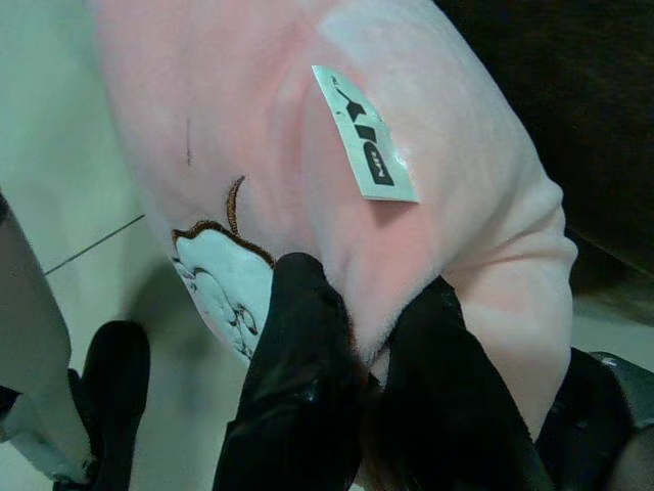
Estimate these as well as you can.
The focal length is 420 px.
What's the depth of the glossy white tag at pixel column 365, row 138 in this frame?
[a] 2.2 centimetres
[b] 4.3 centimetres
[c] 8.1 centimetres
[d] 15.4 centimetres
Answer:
c
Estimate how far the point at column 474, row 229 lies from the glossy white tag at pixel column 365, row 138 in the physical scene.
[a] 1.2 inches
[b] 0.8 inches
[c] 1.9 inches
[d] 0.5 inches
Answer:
a
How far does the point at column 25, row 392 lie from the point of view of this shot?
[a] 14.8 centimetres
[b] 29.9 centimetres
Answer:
b
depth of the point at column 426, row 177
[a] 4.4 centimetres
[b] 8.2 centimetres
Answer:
b
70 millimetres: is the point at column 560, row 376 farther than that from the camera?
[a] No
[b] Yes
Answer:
b
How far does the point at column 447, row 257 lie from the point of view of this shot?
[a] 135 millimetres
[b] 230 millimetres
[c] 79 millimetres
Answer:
c
